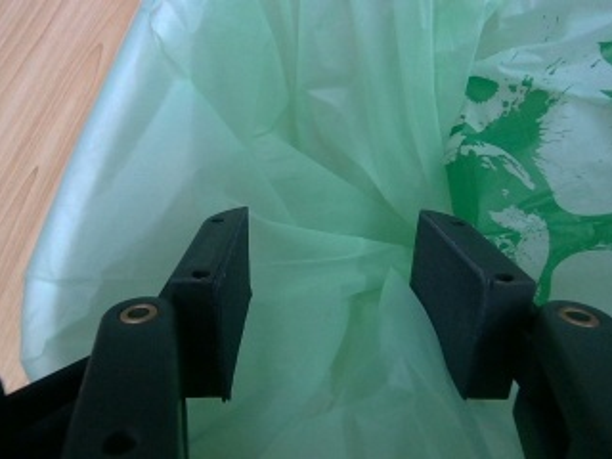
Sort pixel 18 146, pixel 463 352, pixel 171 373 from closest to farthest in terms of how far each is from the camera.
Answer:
1. pixel 171 373
2. pixel 463 352
3. pixel 18 146

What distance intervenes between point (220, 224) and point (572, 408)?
0.074m

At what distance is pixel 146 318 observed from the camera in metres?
0.067

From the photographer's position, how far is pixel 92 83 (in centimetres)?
28.1

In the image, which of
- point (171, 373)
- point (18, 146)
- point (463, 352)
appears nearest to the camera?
point (171, 373)

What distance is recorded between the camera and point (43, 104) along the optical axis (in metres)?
0.282

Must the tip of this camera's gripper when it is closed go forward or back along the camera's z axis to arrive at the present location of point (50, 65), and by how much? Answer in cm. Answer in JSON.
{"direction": "forward", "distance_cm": 17.6}

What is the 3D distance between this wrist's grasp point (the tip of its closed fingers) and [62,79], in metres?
0.272

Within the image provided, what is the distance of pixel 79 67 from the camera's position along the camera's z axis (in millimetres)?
286

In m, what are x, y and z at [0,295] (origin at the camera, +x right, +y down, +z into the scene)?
(-0.188, 0.041, 0.249)

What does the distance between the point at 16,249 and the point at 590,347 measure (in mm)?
297

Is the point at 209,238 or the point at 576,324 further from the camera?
the point at 209,238

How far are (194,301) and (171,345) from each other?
14mm

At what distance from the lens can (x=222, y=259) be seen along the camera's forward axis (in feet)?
0.269

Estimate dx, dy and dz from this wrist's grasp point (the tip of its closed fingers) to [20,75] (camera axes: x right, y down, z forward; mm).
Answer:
(-212, -118, 177)

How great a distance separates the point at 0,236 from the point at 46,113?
0.289 ft

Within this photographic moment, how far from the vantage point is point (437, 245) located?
95 millimetres

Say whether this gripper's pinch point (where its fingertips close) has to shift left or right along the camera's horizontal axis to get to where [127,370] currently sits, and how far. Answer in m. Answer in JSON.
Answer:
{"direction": "left", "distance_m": 0.031}

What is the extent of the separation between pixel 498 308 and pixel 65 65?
0.323 metres

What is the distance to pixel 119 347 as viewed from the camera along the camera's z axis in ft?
0.195

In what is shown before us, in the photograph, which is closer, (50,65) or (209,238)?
(209,238)

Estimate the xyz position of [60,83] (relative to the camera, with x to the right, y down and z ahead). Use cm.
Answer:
(-17.2, -10.3, 28.5)

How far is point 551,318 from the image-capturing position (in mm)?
68

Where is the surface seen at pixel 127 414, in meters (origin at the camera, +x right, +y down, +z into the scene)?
(-0.021, 0.022, 0.048)

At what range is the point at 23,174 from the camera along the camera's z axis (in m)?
0.269
